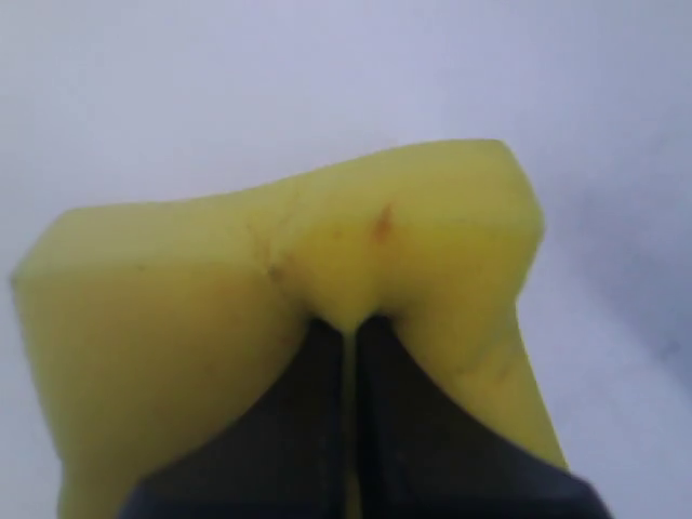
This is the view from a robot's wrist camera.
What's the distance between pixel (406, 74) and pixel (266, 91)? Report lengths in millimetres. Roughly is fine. 45 millimetres
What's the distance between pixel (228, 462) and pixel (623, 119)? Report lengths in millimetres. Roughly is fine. 174 millimetres
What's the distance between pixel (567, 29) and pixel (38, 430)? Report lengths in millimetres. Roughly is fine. 223 millimetres
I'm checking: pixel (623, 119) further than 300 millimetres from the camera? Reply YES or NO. NO
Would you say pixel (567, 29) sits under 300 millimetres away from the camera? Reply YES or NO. YES
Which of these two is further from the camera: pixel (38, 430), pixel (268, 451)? pixel (38, 430)
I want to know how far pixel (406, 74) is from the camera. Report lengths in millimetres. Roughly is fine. 173 millimetres
